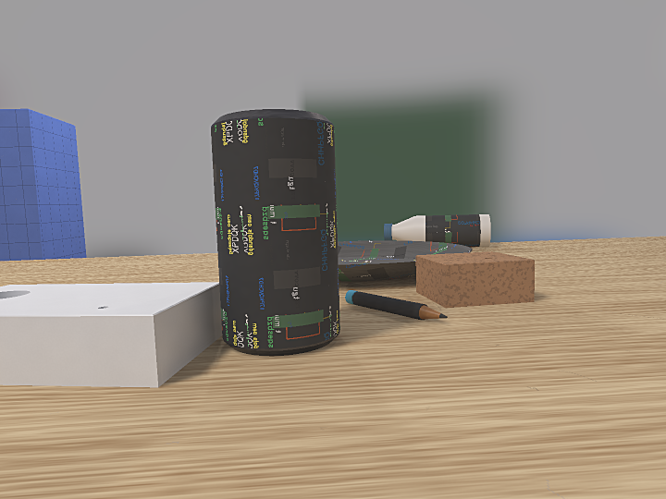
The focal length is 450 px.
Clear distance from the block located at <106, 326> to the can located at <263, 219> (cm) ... 0.5 cm
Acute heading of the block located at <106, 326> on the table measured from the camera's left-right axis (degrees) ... 6 degrees
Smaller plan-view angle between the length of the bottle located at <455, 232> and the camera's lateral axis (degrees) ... 12 degrees
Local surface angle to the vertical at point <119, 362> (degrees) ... 0 degrees
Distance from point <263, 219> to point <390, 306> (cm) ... 12.4 cm
